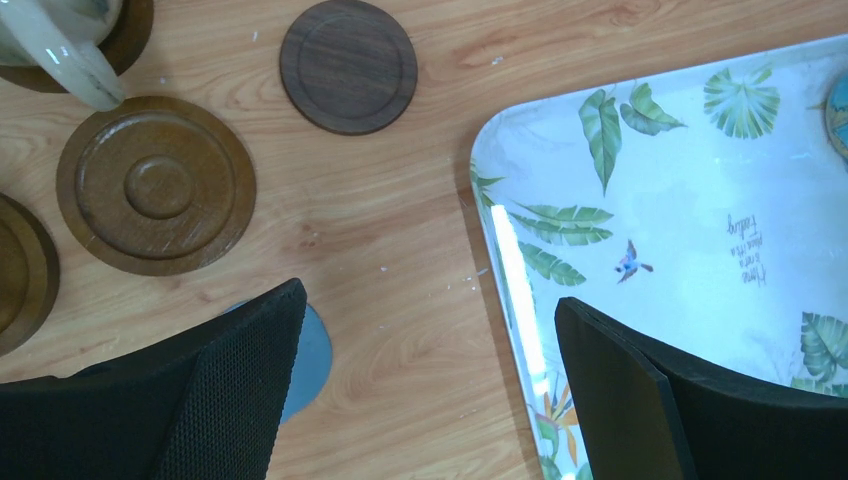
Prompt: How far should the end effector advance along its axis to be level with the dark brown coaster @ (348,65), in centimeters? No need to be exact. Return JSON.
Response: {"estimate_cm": 19}

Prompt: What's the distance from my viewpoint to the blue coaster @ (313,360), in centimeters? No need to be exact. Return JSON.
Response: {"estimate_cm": 29}

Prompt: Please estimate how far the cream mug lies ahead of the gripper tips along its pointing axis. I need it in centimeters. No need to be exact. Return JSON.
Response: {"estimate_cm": 10}

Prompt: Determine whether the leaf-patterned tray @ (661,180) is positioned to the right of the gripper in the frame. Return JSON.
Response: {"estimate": true}

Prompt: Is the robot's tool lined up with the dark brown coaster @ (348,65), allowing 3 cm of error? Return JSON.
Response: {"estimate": false}

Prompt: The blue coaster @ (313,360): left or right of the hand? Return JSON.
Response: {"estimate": "left"}

